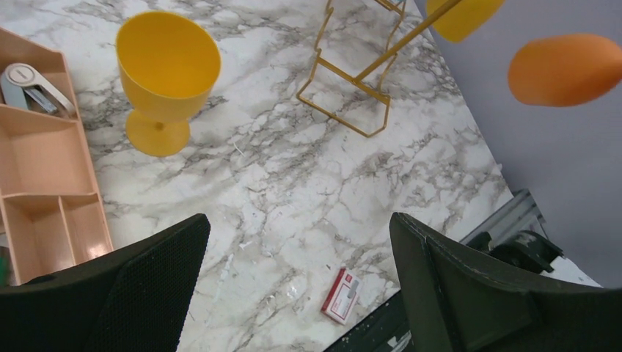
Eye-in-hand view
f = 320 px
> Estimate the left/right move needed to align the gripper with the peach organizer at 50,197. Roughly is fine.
230 millimetres to the left
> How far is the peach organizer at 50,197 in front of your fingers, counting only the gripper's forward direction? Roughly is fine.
91 millimetres
